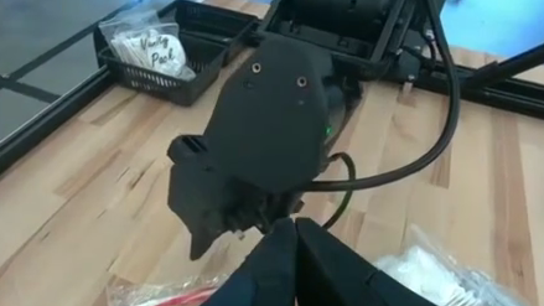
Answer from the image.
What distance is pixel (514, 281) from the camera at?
40.0 cm.

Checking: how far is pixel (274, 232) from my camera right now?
9.3 cm.

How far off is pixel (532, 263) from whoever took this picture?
41.8 cm.

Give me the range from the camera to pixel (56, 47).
234.4 cm.

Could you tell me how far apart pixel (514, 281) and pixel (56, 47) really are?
257.8 cm.

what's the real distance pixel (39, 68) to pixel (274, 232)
247.9 cm.

